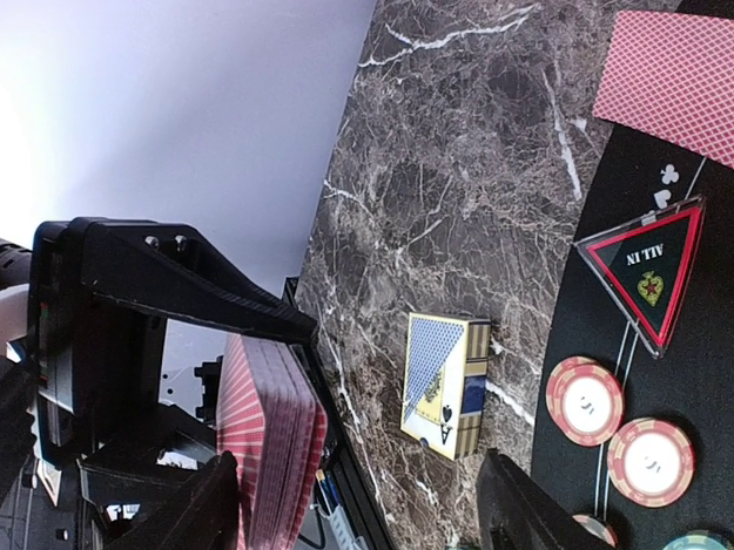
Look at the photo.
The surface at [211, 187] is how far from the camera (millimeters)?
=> approx. 516mm
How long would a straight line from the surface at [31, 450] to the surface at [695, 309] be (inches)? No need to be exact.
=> approx. 10in
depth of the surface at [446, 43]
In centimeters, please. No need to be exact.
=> approx. 29cm
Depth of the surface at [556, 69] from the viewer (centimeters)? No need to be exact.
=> approx. 20cm
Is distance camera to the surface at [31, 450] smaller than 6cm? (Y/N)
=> N
